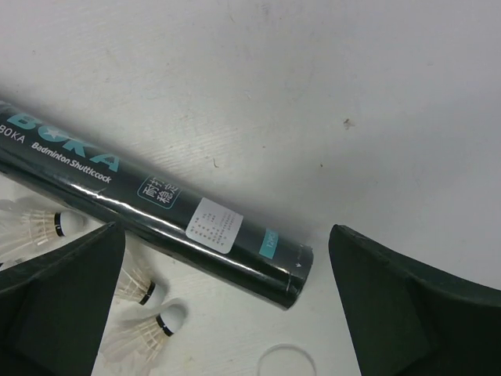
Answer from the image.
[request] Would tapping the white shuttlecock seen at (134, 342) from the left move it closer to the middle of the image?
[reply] yes
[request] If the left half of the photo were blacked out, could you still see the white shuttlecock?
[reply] no
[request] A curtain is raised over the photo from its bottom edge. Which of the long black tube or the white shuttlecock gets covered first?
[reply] the white shuttlecock
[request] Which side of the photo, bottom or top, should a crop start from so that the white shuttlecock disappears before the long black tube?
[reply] bottom
